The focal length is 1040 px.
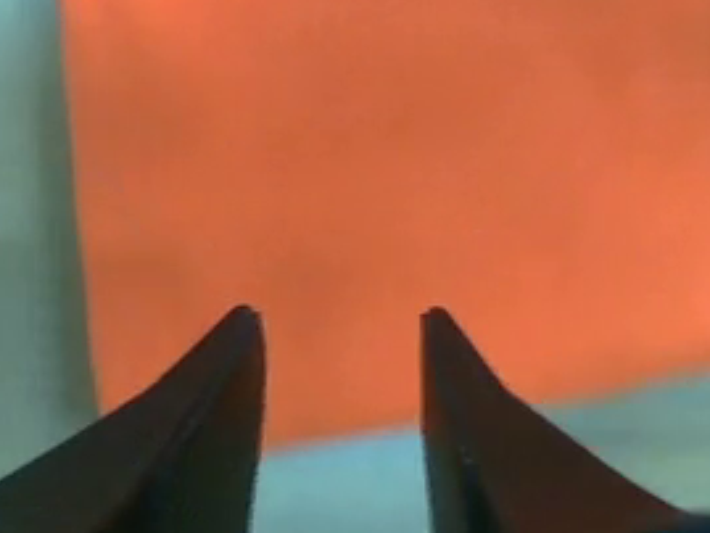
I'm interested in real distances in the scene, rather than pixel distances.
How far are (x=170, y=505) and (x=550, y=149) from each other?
0.596ft

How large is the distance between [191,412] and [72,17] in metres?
0.124

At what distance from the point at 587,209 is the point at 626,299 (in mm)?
26

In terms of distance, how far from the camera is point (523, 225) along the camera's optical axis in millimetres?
249

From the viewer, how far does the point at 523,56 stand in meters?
0.239

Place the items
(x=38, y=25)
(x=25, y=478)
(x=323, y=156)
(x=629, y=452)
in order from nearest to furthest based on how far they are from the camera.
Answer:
(x=25, y=478) < (x=38, y=25) < (x=323, y=156) < (x=629, y=452)

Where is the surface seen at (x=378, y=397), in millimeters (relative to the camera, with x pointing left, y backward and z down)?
(-5, -236, 29)

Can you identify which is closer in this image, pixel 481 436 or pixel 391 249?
pixel 481 436

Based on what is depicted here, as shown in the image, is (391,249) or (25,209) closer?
(25,209)

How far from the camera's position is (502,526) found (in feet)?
0.239

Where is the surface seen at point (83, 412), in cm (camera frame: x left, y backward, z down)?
(5.9, -22.7, 3.2)

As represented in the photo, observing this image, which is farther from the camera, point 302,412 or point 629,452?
point 629,452

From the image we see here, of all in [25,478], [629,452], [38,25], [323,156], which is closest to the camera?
[25,478]

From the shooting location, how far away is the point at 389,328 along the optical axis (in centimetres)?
23.8

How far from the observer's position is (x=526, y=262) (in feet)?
0.823

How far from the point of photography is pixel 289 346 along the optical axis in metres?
0.231

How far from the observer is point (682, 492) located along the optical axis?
0.943ft

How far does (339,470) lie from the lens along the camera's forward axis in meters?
0.251

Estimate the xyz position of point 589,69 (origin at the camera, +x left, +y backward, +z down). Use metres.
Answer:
(-0.056, -0.245, -0.047)

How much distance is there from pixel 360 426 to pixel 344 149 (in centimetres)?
6.2

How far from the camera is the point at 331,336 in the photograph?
0.235 m

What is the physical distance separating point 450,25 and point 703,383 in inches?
4.93

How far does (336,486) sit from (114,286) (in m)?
0.074
